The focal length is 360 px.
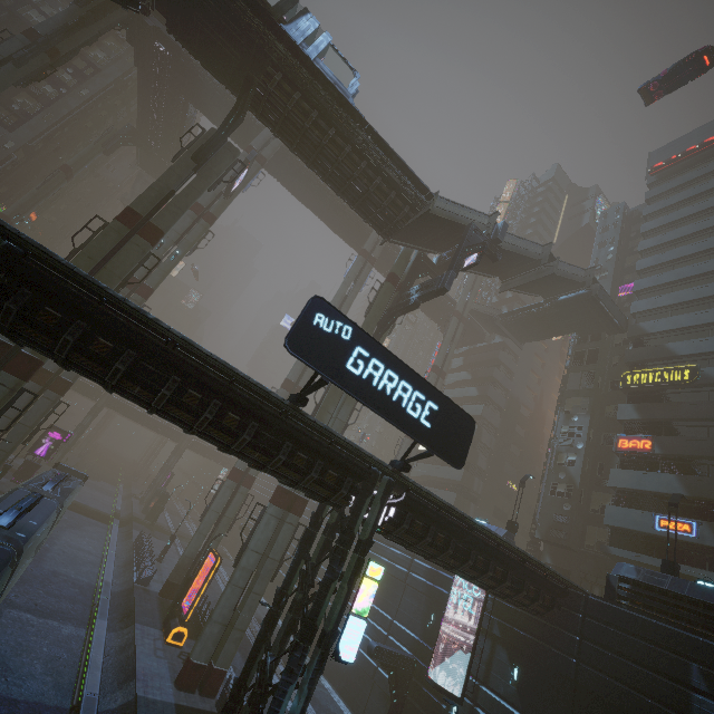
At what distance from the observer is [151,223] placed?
2003 centimetres

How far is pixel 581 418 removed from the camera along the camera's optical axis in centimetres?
3500

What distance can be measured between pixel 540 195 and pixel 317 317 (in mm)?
74453

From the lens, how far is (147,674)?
17.3m

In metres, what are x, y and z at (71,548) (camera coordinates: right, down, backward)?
(-24.18, 16.23, -30.28)

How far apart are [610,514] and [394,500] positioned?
75.8 ft

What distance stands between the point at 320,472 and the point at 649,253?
147 ft

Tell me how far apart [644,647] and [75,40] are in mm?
53519

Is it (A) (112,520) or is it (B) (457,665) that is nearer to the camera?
(B) (457,665)

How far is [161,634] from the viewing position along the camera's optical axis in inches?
846

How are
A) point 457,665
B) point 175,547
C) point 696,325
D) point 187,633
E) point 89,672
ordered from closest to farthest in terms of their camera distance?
point 89,672
point 457,665
point 187,633
point 696,325
point 175,547

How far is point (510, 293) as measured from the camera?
56.4 metres

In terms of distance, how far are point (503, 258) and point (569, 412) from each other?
59.1ft

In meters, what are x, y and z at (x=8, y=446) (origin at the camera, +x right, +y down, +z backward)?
(-22.66, 5.84, -23.20)

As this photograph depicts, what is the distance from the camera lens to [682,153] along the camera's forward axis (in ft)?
139

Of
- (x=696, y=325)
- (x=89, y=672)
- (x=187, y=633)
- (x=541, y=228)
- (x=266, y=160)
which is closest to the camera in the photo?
(x=89, y=672)

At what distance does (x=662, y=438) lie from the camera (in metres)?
27.5

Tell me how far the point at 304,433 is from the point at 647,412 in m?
31.1

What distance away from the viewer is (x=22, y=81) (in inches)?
1061

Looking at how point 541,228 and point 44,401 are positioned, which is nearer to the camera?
point 44,401

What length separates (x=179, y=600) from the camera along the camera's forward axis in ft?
80.6

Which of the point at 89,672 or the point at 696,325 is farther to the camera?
the point at 696,325

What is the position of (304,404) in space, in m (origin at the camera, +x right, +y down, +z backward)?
(-1.60, 1.43, -10.79)
